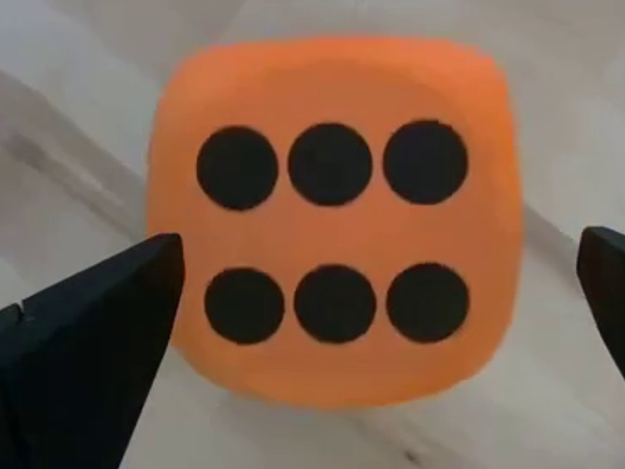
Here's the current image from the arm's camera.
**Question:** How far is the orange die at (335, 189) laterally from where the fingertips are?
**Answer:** The left/right displacement of the orange die at (335, 189) relative to the tool tip is 0.012 meters left.

